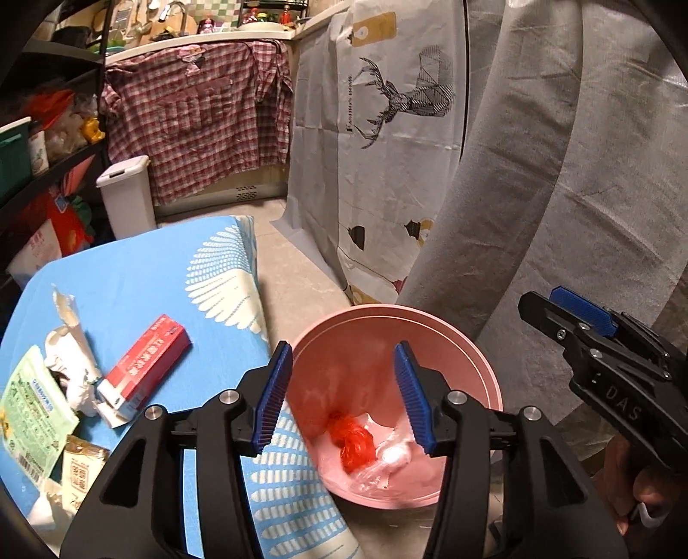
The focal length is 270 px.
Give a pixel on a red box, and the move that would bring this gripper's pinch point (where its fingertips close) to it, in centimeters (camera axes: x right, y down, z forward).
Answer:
[146, 366], offset (-16.6, 3.8, 3.7)

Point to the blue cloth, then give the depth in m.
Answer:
[142,275], 0.283 m

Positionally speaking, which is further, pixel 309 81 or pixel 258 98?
pixel 258 98

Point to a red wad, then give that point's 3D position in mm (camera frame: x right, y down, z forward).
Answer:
(355, 443), at (17, 262, 366)

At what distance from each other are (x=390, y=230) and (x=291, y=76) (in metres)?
0.868

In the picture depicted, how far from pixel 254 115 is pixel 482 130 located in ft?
3.201

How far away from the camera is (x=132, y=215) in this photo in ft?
2.355

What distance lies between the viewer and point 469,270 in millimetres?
321

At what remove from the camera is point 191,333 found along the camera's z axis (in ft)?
0.757

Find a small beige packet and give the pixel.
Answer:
(84, 469)

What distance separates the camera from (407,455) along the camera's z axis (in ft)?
1.202

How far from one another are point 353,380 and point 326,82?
2.213 feet

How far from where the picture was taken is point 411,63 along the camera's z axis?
30.3cm

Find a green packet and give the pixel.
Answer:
[32,413]

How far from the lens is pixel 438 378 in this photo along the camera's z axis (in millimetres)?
89

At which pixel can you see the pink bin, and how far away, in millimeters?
(477,357), 291 millimeters

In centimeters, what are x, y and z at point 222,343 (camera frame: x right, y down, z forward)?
(-11.5, 6.0, 22.7)

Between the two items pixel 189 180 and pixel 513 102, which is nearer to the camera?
pixel 513 102

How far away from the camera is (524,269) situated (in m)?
0.280

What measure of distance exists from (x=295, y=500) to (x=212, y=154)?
115.1cm

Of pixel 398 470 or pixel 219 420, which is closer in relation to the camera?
pixel 219 420

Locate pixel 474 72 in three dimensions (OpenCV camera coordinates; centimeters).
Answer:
(18.0, -28.7, 24.6)

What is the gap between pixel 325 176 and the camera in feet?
2.312
